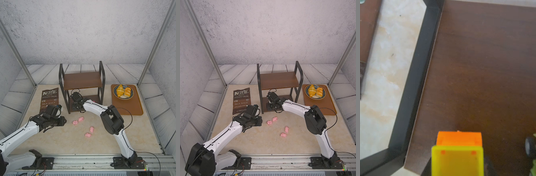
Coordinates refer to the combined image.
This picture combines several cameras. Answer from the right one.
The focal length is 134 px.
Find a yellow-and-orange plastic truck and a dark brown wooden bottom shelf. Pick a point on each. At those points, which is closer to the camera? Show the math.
Yellow-and-orange plastic truck: at (458, 153), depth ~ 7.2 cm
Dark brown wooden bottom shelf: at (518, 58), depth ~ 12.1 cm
Comparison: 7.2 < 12.1
Closer: yellow-and-orange plastic truck
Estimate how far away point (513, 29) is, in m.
0.126
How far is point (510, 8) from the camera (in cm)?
12.9
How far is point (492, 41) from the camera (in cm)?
12.7
